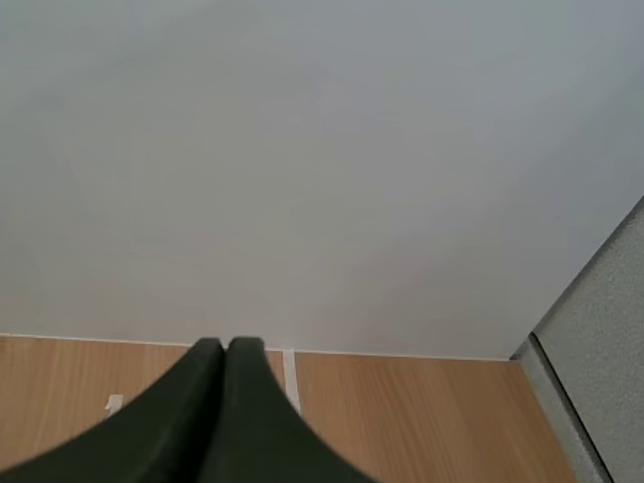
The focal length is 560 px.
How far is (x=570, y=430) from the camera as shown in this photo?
574 mm

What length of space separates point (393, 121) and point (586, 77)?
13.4 centimetres

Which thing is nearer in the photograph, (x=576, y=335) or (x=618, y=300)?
(x=618, y=300)

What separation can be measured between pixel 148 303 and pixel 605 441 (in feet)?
1.43

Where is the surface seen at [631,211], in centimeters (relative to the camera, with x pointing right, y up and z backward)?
(26.8, 2.7, -49.8)

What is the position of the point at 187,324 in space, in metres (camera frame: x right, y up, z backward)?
(-0.128, -0.079, -0.536)

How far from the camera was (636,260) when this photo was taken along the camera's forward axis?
498mm

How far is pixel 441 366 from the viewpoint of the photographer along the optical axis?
621mm

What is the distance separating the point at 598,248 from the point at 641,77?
18.3 cm

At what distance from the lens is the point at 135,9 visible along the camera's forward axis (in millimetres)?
312

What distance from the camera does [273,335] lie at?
0.56 m

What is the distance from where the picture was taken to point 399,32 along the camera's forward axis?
1.128 ft

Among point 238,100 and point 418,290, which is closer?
point 238,100

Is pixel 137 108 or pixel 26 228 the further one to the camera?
pixel 26 228

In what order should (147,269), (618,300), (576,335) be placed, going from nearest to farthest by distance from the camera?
(147,269) < (618,300) < (576,335)

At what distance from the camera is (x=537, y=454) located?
22.35 inches

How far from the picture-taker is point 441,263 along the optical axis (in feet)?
1.69

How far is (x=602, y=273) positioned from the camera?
534 millimetres

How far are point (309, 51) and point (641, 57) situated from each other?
0.741ft

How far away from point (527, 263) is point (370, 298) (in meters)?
0.15

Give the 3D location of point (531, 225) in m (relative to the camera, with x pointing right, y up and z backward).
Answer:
(0.179, 0.014, -0.491)

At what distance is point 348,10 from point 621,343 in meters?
0.38

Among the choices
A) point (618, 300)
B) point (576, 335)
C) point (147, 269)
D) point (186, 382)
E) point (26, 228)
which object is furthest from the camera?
point (576, 335)
